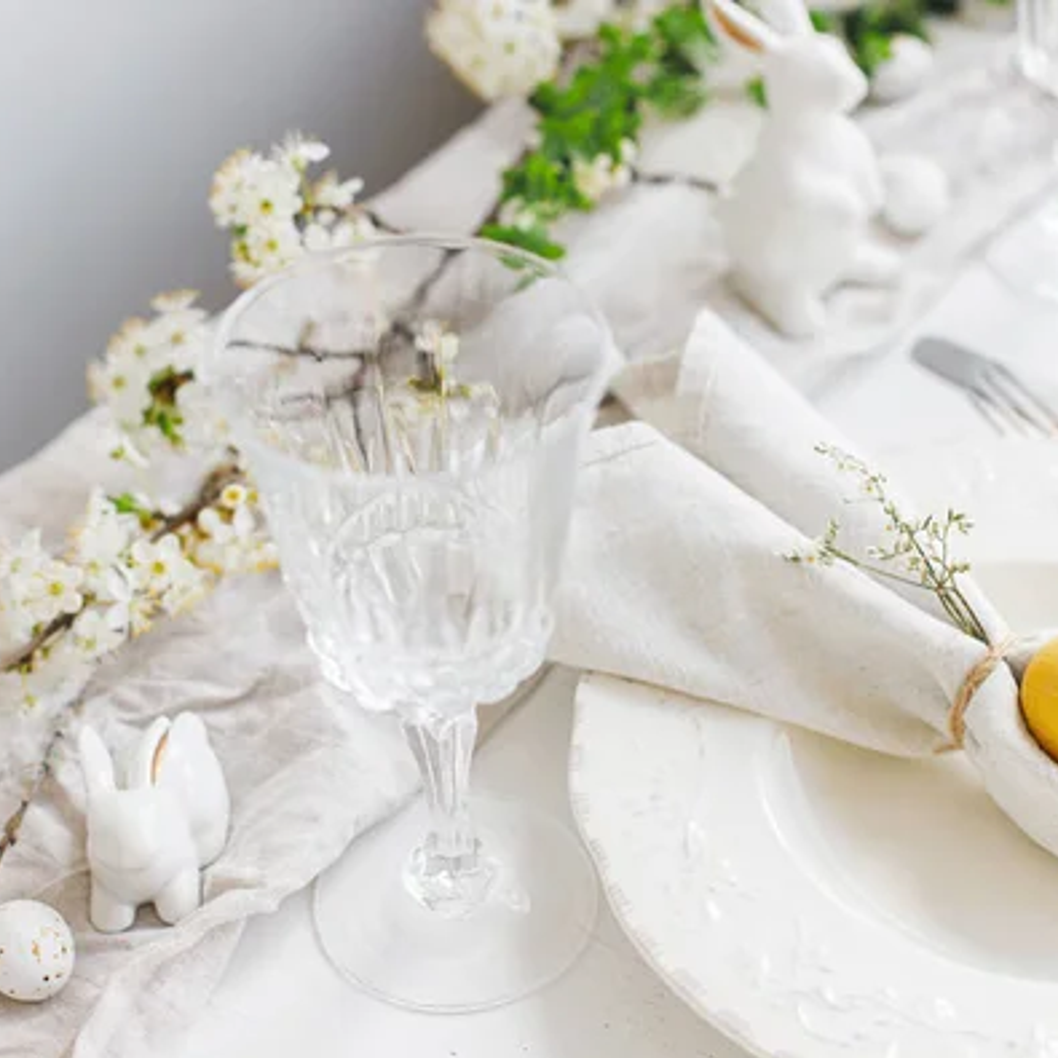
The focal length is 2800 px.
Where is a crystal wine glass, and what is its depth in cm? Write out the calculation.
Location: (429, 571)
Opposite edges: (397, 239), (462, 1011)
Size in the image = sqrt((462 - 397)**2 + (1011 - 239)**2) = 775 px
Physical size ~ 19.1 cm
Depth = focal length * physical size / size in the image = 2800 * 19.1 / 775 = 69.0 cm
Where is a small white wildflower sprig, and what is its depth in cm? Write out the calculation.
Location: (901, 545)
Opposite edges: (818, 451), (987, 630)
Size in the image = sqrt((987 - 818)**2 + (630 - 451)**2) = 246 px
Physical size ~ 6.5 cm
Depth = focal length * physical size / size in the image = 2800 * 6.5 / 246 = 74.0 cm
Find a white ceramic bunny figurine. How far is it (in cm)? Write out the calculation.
Location: (154, 820)
Opposite edges: (127, 928), (180, 716)
Size in the image = sqrt((180 - 127)**2 + (928 - 716)**2) = 219 px
Physical size ~ 5.6 cm
Depth = focal length * physical size / size in the image = 2800 * 5.6 / 219 = 71.6 cm
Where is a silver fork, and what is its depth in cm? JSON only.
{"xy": [1013, 405], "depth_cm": 87.3}
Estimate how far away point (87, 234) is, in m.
1.022
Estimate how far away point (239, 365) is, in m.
0.669
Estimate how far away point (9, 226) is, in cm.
98.1
